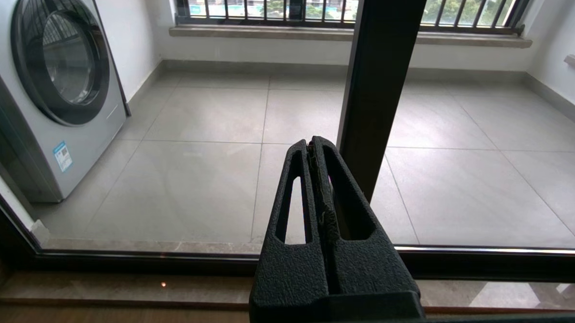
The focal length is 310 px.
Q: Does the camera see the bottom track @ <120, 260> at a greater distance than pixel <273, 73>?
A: no
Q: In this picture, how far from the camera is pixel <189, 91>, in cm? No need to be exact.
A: The depth is 170 cm.
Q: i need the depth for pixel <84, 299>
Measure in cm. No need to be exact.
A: Looks like 86 cm.
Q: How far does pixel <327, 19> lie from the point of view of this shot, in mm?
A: Depth: 1994 mm.
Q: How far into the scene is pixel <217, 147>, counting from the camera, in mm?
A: Close to 1386 mm.
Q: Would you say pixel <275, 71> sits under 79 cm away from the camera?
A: no
